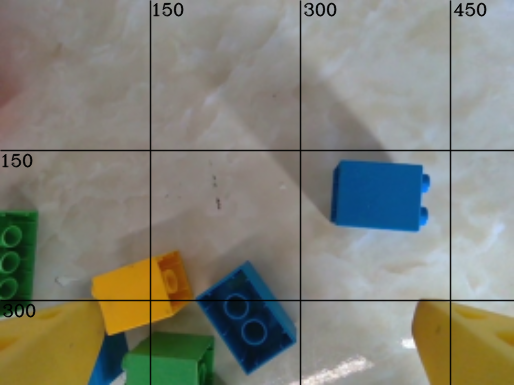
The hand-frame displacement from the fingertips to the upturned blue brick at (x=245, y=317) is 0.01 m left, 0.06 m down and 0.06 m forward.
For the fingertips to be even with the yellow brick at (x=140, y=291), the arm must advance 0.06 m.
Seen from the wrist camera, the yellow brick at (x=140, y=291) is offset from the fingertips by 0.06 m left.
